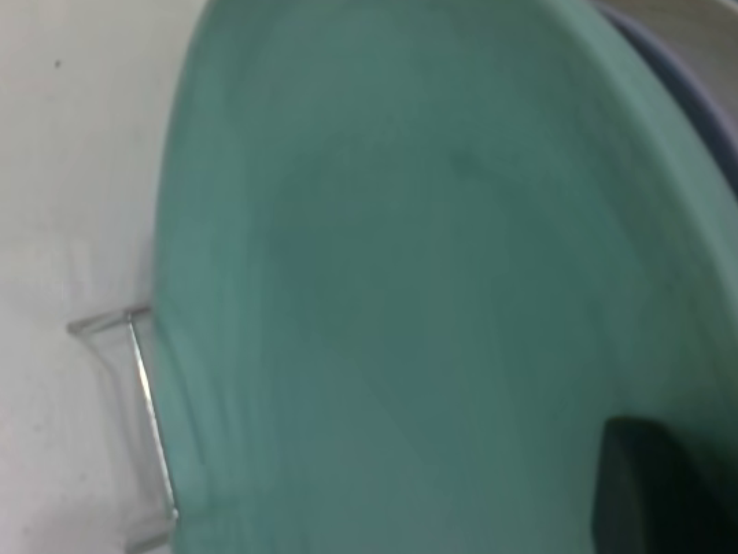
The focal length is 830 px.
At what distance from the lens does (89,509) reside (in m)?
0.32

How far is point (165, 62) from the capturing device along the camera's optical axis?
37.5cm

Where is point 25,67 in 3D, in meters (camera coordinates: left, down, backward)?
(0.144, -0.088, -0.349)

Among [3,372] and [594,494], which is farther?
[3,372]

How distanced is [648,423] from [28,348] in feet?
0.87

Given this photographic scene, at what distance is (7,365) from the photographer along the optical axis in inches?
12.56

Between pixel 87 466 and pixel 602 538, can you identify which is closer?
pixel 602 538

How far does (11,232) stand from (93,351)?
57 mm

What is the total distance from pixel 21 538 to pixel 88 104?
0.18m

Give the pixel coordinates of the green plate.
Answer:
[417, 281]

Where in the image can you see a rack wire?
(150, 418)

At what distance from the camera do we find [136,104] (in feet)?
1.20

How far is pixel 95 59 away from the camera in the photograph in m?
0.36

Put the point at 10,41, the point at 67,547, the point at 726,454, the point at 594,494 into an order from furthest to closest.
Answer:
the point at 10,41
the point at 67,547
the point at 594,494
the point at 726,454

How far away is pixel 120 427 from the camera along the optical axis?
330 millimetres

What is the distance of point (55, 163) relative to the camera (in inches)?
13.57

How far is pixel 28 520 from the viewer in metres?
0.31

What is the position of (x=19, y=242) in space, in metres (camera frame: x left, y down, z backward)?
(0.139, -0.014, -0.332)

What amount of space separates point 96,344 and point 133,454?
46 mm
